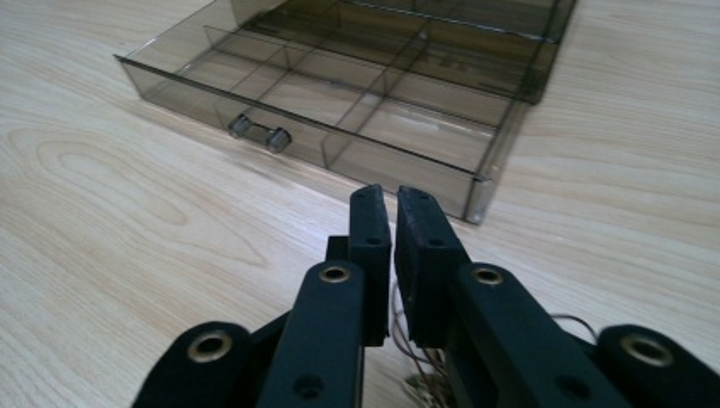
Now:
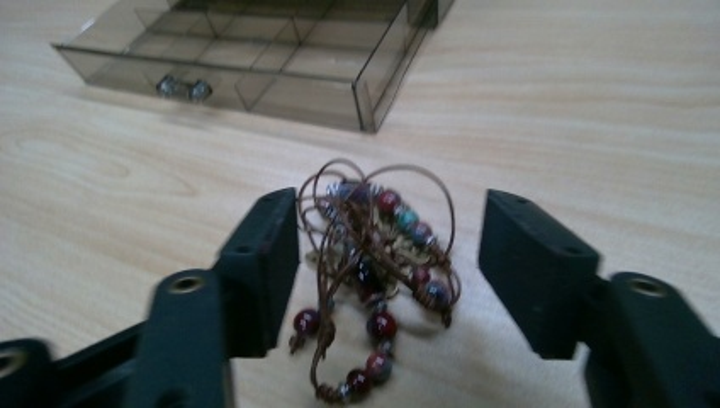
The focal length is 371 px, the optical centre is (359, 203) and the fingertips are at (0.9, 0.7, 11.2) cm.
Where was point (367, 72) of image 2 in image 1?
[489, 162]
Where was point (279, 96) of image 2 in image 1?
[362, 156]
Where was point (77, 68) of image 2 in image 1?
[133, 79]
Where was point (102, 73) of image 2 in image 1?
[160, 90]
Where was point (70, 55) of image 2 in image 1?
[130, 67]
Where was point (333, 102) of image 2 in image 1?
[431, 179]
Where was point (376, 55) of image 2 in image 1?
[498, 141]
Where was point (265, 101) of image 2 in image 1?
[346, 159]
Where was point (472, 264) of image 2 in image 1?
out of view
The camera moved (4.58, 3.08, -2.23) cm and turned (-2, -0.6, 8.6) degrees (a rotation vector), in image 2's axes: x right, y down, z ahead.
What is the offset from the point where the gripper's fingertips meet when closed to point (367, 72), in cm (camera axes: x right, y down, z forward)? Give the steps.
Match in image 1: (489, 162)
Lens distortion: small
With the camera's turn undone = (489, 162) rotated by (2, 0.6, -8.6) degrees = (485, 129)
Shift in x = 485 - 367 = 118 px
Pixels from centre = 485 - 359 = 126 px
Depth = (focal length * move right - pixels from centre * move ahead) / shift = (371 * 4.58 - 126 * (-2.23)) / 118 = (1699.18 - (-280.98)) / 118 = 1980.16 / 118 = 16.8 cm
Right of the camera = (x - centre x) * depth / focal length = (367 - 359) * 16.8 / 371 = 0.4 cm
Down from the camera = (y - centre y) * depth / focal length = (72 - 203) * 16.8 / 371 = -5.9 cm
Offset = (right, down, depth) - fingertips = (0.4, -5.9, 16.8) - (0.9, 0.7, 11.2) = (-0.5, -6.6, 5.6) cm
Between the fingers? no
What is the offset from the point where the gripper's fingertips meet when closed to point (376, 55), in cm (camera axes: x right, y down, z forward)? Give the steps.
Match in image 1: (498, 141)
Lens distortion: small
With the camera's turn undone = (498, 141) rotated by (2, 0.6, -8.6) degrees = (492, 107)
Shift in x = 492 - 376 = 116 px
Pixels from centre = 492 - 359 = 133 px
Depth = (focal length * move right - pixels from centre * move ahead) / shift = (371 * 4.58 - 133 * (-2.23)) / 116 = (1699.18 - (-296.59)) / 116 = 1995.77 / 116 = 17.2 cm
Right of the camera = (x - centre x) * depth / focal length = (376 - 359) * 17.2 / 371 = 0.8 cm
Down from the camera = (y - centre y) * depth / focal length = (55 - 203) * 17.2 / 371 = -6.9 cm
Offset = (right, down, depth) - fingertips = (0.8, -6.9, 17.2) - (0.9, 0.7, 11.2) = (-0.1, -7.6, 6.0) cm
Between the fingers? no
